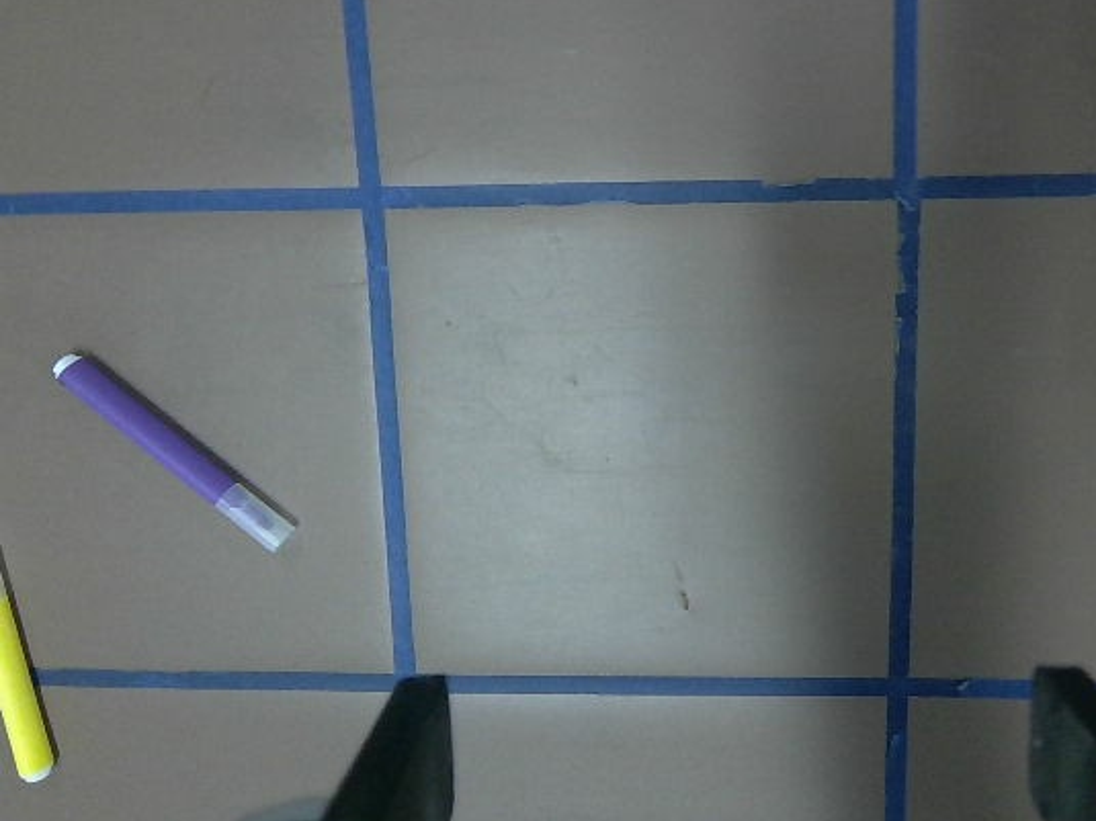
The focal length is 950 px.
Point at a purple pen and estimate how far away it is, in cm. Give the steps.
Position in the image: (85, 377)
Opposite edges: (62, 359), (284, 540)
Apparent size = sqrt((284 - 62)**2 + (540 - 359)**2) = 286 px
True size ~ 13.2 cm
Depth = focal length * true size / apparent size = 950 * 13.2 / 286 = 43.8 cm
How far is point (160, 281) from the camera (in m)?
0.444
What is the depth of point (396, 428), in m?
0.451
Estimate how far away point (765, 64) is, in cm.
41.3
